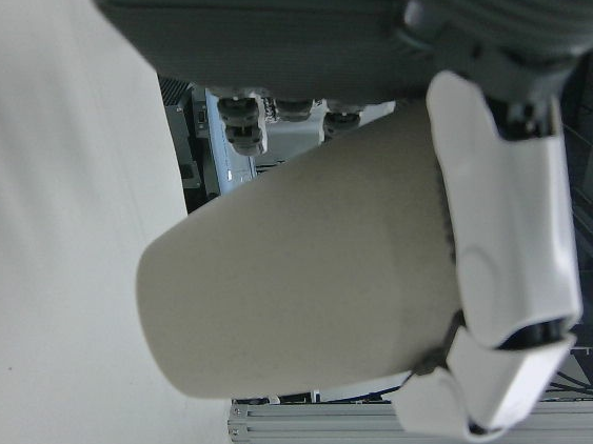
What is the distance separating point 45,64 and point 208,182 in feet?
1.194

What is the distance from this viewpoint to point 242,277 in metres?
0.116

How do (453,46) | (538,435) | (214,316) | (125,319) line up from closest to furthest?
(453,46) → (214,316) → (125,319) → (538,435)

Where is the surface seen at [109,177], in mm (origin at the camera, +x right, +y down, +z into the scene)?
(-140, -33, 361)

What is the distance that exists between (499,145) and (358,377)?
6.8cm

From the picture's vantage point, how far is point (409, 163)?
0.105 meters

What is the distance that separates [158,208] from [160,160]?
48mm

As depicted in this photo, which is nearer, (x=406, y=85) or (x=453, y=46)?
(x=453, y=46)

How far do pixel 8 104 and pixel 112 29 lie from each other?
15.1 centimetres

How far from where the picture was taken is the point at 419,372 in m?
0.109

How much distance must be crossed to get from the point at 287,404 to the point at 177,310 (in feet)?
1.945

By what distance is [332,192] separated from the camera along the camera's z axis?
0.110 m

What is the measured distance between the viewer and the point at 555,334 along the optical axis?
0.085m

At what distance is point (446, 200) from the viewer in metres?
0.101

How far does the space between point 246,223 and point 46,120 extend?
228 mm

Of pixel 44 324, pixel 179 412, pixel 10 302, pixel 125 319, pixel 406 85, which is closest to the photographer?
pixel 406 85

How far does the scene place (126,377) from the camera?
375mm

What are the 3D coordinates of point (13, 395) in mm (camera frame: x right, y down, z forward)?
(-146, 89, 249)

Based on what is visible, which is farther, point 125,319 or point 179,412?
point 179,412

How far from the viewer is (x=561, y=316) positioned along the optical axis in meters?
0.080

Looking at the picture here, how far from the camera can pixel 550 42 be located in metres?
0.062

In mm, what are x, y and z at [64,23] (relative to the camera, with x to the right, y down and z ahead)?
(-150, -128, 313)

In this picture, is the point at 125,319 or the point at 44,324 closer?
the point at 44,324
